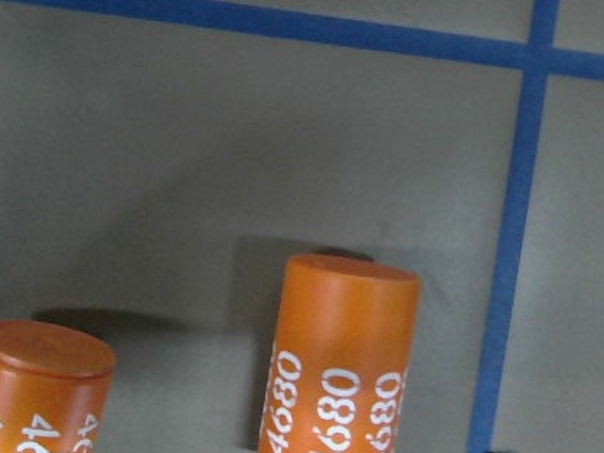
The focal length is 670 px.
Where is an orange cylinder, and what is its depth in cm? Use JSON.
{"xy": [348, 310], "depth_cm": 20.5}
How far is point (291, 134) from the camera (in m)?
0.242
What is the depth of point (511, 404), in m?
0.261
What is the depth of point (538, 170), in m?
0.252
